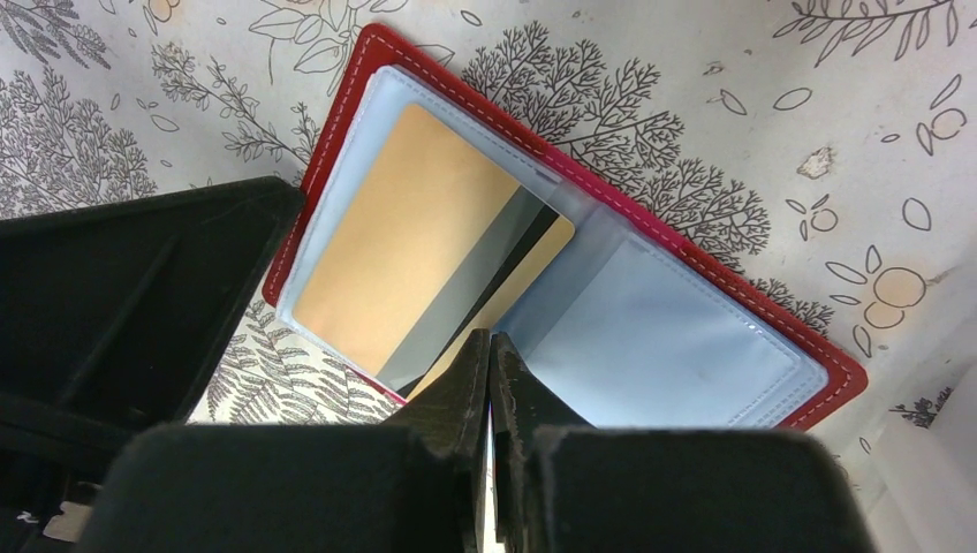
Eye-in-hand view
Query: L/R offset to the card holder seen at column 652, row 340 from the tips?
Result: right by 4.5 centimeters
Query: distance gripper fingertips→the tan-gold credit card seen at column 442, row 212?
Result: approximately 4.1 centimeters
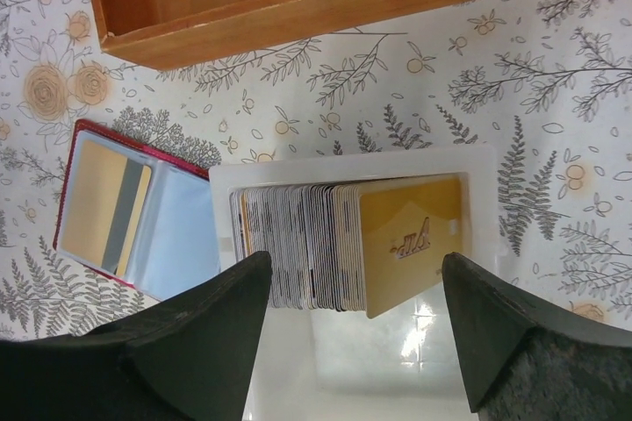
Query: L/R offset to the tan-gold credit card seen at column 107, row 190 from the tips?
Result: left by 17.3 centimeters
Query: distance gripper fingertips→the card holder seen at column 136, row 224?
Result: approximately 18.9 centimeters
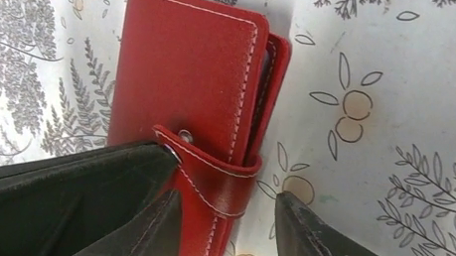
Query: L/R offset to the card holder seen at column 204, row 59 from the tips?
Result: left by 0.8 centimeters
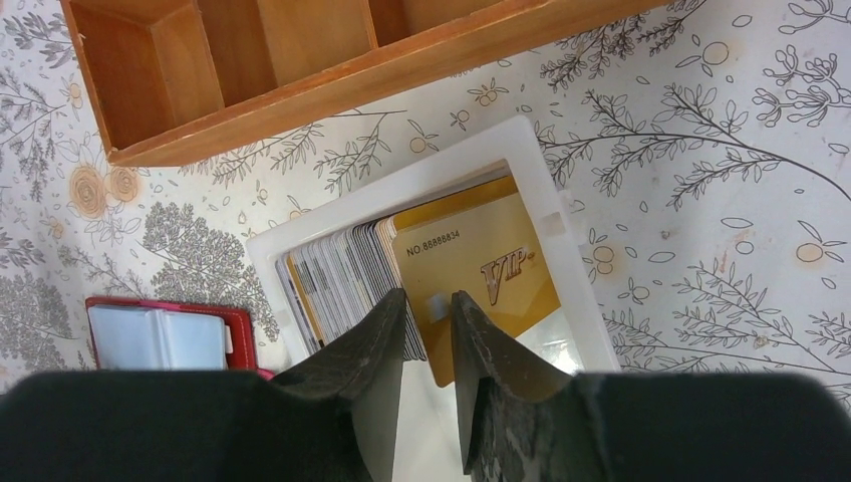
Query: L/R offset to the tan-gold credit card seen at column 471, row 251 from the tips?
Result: right by 1.5 centimeters
